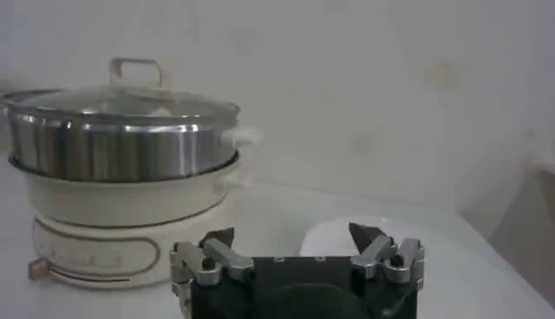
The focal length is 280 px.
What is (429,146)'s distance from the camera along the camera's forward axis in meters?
0.67

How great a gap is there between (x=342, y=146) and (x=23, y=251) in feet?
2.08

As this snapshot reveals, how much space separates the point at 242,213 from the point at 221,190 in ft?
0.67

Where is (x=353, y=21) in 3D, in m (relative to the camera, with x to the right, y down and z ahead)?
(0.164, -0.317, 0.625)

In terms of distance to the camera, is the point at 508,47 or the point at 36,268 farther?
the point at 508,47

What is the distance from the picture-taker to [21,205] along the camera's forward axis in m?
0.54

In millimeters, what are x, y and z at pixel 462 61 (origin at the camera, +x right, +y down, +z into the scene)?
(400, -222, 611)

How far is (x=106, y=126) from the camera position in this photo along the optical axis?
283 millimetres

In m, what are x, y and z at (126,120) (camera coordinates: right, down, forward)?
(-0.157, -0.044, 0.288)

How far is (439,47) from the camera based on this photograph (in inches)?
24.03

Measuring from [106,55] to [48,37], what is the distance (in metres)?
0.17

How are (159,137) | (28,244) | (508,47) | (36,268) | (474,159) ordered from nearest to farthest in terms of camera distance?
(159,137), (36,268), (28,244), (508,47), (474,159)

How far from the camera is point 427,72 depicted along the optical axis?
2.058 ft

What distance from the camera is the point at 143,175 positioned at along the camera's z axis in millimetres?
310

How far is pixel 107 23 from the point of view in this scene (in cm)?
71.8

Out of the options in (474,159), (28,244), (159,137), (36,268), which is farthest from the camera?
(474,159)

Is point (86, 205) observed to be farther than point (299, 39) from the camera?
No

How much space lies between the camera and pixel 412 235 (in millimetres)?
531

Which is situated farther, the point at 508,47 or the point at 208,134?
the point at 508,47

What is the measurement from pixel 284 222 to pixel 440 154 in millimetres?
413

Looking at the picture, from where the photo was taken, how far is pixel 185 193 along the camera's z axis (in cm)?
34.6

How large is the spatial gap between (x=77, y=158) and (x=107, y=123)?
0.159ft

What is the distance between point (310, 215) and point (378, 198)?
21.9 centimetres
